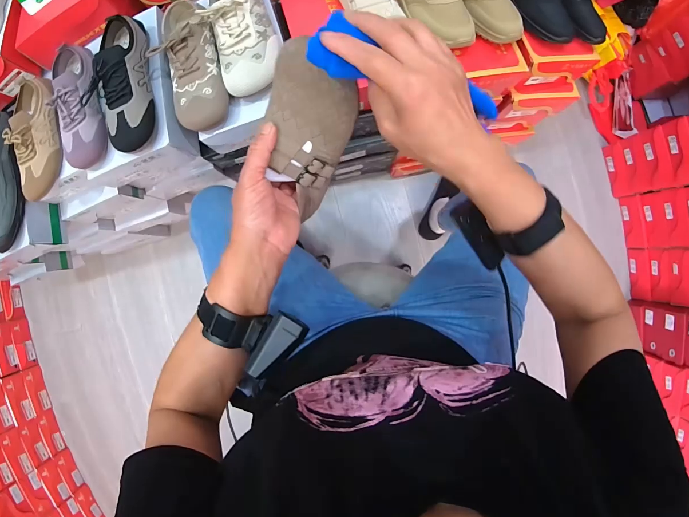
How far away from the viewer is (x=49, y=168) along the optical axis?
1.323 feet

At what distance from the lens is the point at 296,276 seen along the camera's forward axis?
0.478 m

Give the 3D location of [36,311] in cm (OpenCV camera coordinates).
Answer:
(-120.9, 23.3, 98.2)

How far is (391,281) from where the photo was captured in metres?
0.548

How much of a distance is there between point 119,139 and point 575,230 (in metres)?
0.539

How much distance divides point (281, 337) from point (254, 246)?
0.088 m

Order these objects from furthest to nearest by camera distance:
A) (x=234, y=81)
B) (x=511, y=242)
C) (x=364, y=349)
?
(x=364, y=349) > (x=234, y=81) > (x=511, y=242)

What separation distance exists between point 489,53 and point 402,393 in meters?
0.517

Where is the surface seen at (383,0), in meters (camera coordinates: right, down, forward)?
(0.062, -0.354, 0.390)

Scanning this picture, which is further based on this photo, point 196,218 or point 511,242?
point 196,218

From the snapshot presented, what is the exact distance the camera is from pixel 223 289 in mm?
306

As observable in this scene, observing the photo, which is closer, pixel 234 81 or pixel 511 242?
pixel 511 242

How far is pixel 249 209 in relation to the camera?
0.304m

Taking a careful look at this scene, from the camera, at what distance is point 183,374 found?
0.973 feet

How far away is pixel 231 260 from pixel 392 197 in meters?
0.743

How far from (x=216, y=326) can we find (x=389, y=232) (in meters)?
0.742

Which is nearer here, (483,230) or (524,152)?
(483,230)

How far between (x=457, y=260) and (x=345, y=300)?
0.585 feet

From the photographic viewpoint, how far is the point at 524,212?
24.6 centimetres

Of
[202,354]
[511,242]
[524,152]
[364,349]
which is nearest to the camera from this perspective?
[511,242]

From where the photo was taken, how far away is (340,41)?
0.219 metres

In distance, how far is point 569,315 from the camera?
27.8 centimetres

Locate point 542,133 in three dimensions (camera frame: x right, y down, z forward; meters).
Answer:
(0.692, -0.417, 1.016)
